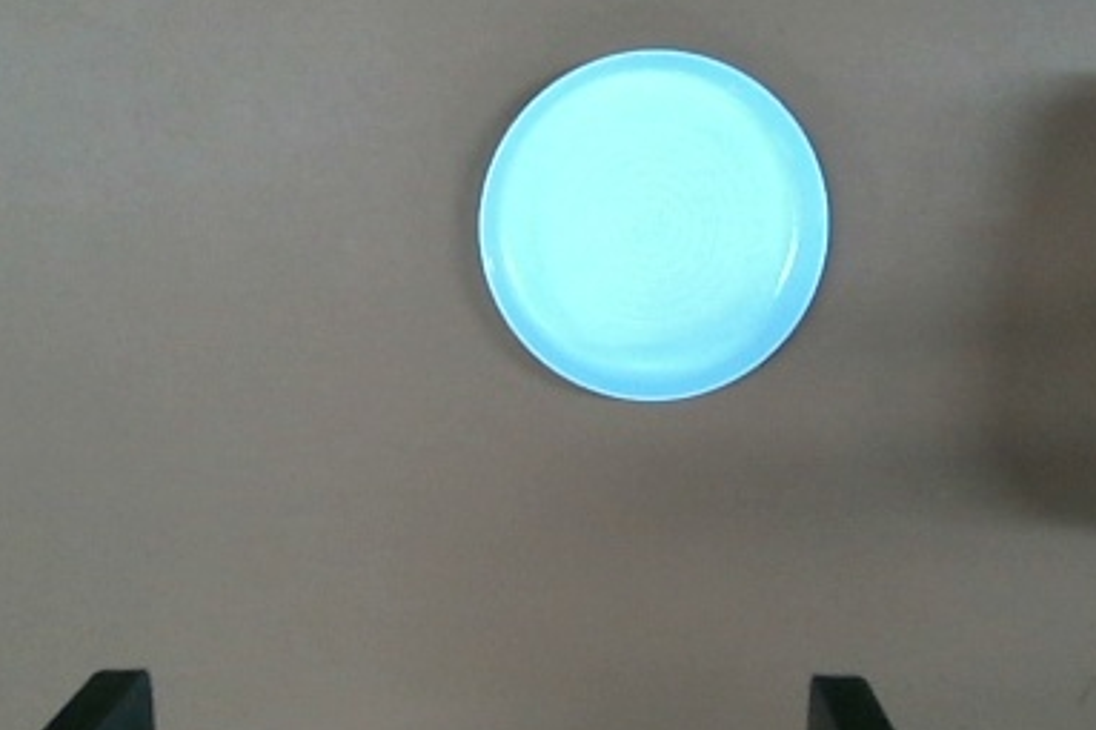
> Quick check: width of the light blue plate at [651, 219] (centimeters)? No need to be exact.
The light blue plate at [651, 219] is roughly 19 cm across.
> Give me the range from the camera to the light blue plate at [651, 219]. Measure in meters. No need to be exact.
From where the picture was taken, the light blue plate at [651, 219] is about 0.60 m away.
